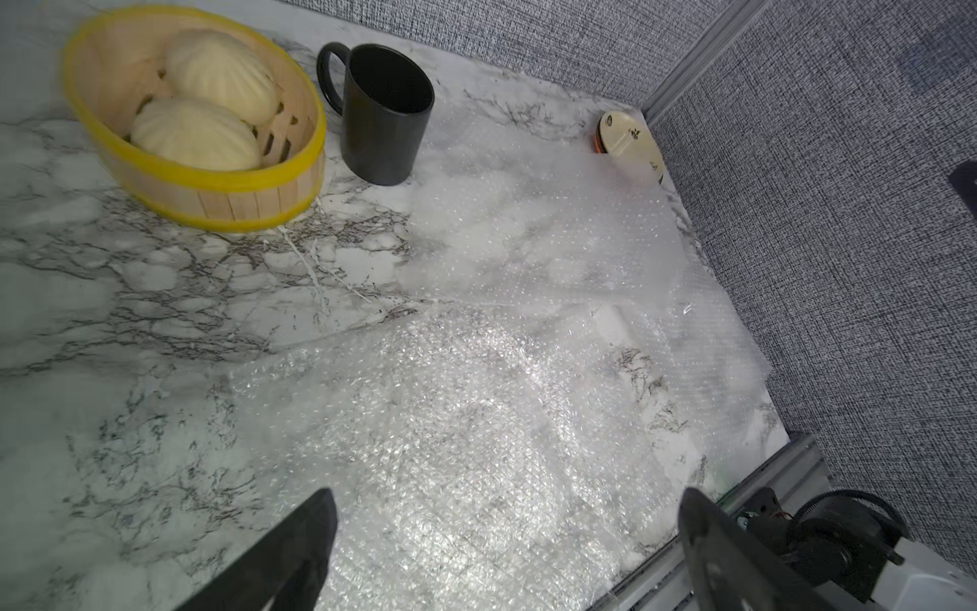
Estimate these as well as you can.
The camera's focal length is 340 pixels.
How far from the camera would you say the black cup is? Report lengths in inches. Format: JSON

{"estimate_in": 13.8}

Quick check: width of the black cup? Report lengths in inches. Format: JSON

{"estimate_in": 3.7}

